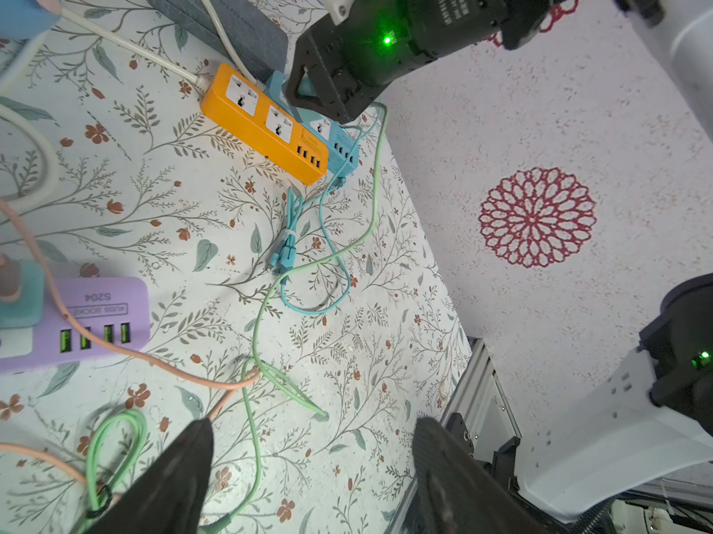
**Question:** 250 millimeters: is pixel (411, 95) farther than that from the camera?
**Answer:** yes

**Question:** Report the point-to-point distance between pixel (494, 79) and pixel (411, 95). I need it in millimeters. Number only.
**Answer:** 153

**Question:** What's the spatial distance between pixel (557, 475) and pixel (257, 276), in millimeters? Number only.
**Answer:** 361

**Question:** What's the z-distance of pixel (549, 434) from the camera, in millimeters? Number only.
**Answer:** 356

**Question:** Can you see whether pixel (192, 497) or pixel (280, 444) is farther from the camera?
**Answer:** pixel (280, 444)

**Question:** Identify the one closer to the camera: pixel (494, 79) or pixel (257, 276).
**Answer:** pixel (257, 276)

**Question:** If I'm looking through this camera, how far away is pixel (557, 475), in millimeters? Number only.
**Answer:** 333

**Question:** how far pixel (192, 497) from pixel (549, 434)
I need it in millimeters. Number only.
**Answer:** 394

